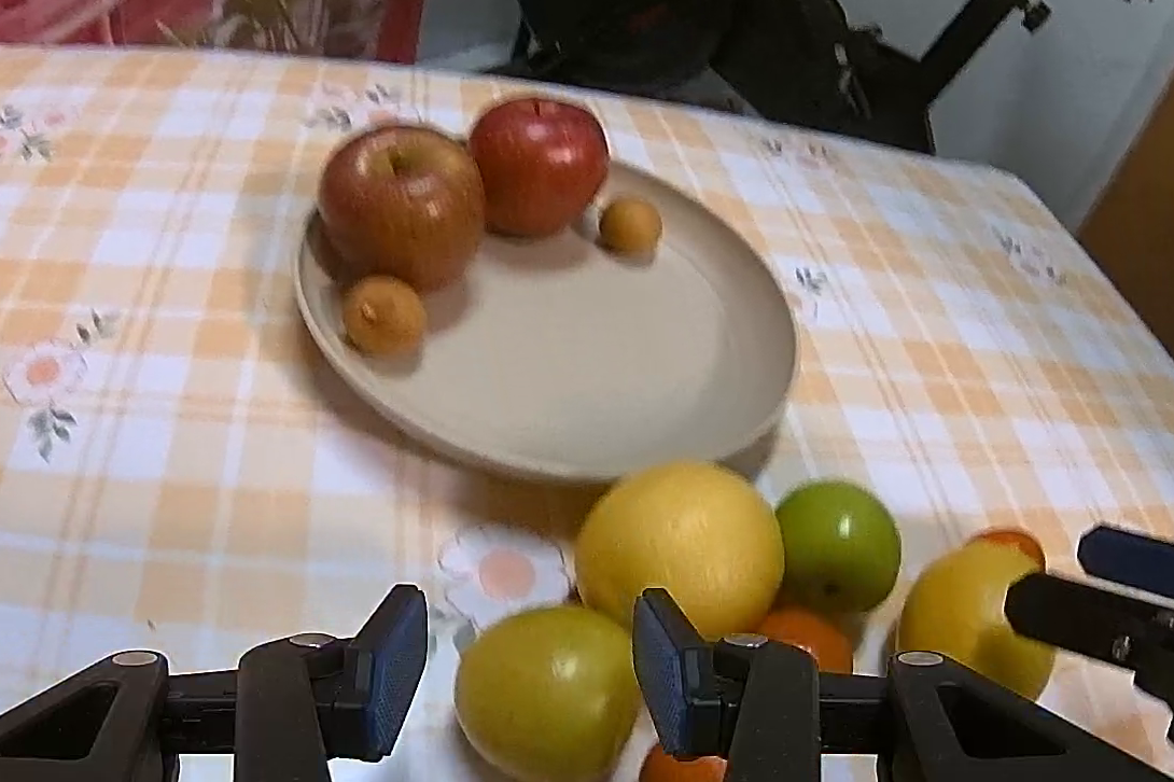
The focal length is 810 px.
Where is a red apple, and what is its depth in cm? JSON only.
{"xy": [539, 154], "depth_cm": 30.9}
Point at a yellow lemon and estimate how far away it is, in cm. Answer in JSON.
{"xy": [688, 529], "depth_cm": 20.6}
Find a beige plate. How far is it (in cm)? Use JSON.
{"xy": [581, 363], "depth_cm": 30.5}
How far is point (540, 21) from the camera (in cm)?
141.7
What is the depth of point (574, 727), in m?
0.175
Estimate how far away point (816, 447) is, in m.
0.307
